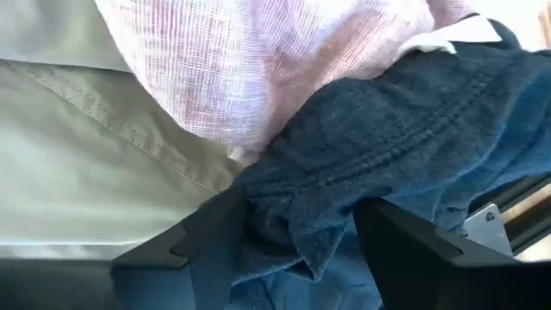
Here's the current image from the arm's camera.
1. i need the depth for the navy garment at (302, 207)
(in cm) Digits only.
9.4
